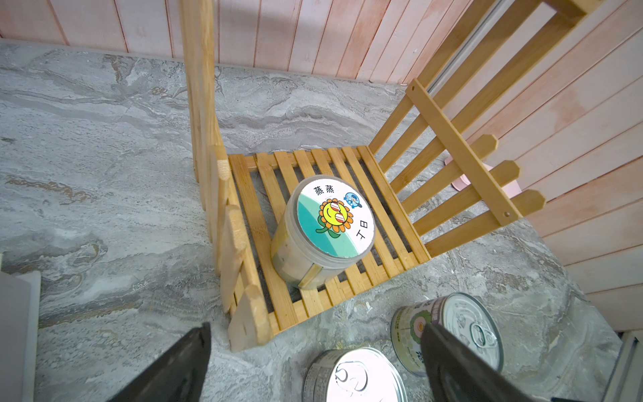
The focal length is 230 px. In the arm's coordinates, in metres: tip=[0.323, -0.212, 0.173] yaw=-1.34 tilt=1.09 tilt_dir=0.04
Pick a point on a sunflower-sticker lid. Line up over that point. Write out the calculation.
Sunflower-sticker lid: pixel (333, 210)
Spot straight below the gripper: (260, 352)
Error right in the picture: about 0.036 m
Error up in the picture: about 0.096 m
Picture right, in the arm's axes = (cos(yaw), sin(yaw)) = (cos(-1.34), sin(-1.34)) = (0.229, -0.973)
Picture up, in the arm's axes = (-sin(yaw), cos(yaw)) = (0.973, 0.229)
Move = error right * picture right + error up * picture up = 0.036 * (0.229, -0.973) + 0.096 * (0.973, 0.229) = (0.102, -0.013) m
Target = tip + move = (0.323, -0.212) + (0.102, -0.013) = (0.425, -0.225) m
Length of the move = sqrt(0.102^2 + (-0.013)^2) = 0.103 m
Lined up to begin with (within 0.02 m)? 0.103 >= 0.02, so no
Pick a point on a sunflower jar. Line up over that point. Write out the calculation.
Sunflower jar: pixel (325, 235)
Spot straight below the gripper: (260, 352)
Error right in the picture: about 0.027 m
Error up in the picture: about 0.073 m
Picture right, in the arm's axes = (cos(yaw), sin(yaw)) = (cos(-1.34), sin(-1.34)) = (0.229, -0.973)
Picture up, in the arm's axes = (-sin(yaw), cos(yaw)) = (0.973, 0.229)
Move = error right * picture right + error up * picture up = 0.027 * (0.229, -0.973) + 0.073 * (0.973, 0.229) = (0.077, -0.010) m
Target = tip + move = (0.323, -0.212) + (0.077, -0.010) = (0.400, -0.222) m
Length of the move = sqrt(0.077^2 + (-0.010)^2) = 0.078 m
Lined up to begin with (within 0.02 m)? 0.078 >= 0.02, so no
